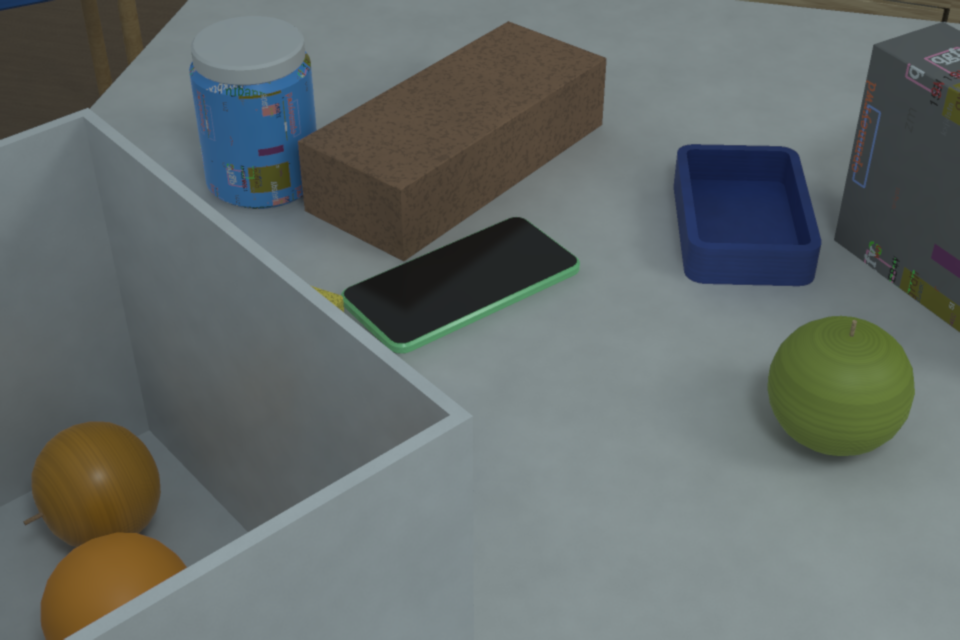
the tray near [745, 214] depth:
100 cm
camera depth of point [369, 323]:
89 cm
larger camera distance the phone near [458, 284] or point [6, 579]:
the phone near [458, 284]
